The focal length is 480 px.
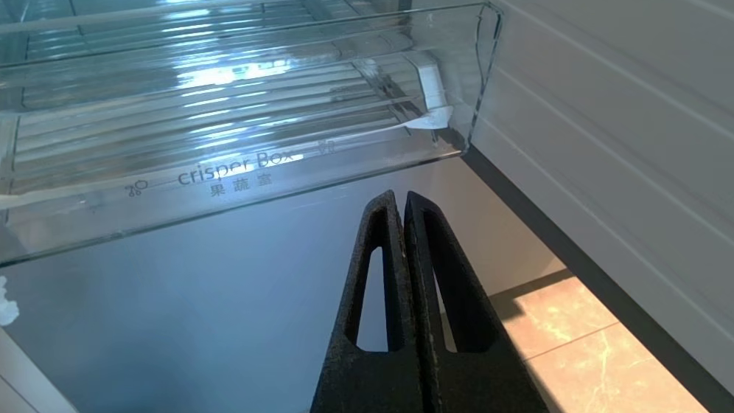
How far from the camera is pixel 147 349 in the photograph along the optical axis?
28.73 inches

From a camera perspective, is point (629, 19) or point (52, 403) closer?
point (629, 19)

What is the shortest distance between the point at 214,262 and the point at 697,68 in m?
0.59

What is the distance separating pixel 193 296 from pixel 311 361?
351 millimetres

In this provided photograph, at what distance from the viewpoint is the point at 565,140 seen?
0.38m

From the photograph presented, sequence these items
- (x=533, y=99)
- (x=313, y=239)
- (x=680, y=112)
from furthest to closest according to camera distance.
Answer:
(x=313, y=239) > (x=533, y=99) > (x=680, y=112)

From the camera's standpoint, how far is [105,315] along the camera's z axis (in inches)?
25.47

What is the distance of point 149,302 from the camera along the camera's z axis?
2.182 feet

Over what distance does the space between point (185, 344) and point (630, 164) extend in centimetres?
68.7

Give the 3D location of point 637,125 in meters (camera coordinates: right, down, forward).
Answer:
(0.177, -0.053, 0.315)

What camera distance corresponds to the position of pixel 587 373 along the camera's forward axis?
4.073 ft

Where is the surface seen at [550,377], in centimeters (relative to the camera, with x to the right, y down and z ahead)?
(47.3, 44.2, 122.2)

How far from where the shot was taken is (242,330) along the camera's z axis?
0.80 meters

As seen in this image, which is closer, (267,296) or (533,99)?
(533,99)

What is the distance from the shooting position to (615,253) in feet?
1.20

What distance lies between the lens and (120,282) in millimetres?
622

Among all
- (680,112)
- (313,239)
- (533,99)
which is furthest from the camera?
(313,239)

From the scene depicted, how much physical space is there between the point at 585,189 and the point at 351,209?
0.39 meters

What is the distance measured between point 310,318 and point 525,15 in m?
0.64

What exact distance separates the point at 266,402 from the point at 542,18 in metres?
0.91

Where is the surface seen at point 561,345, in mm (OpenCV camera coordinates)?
(535, 382, 1302)

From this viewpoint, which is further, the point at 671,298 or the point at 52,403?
the point at 52,403

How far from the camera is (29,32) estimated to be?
20.38 inches
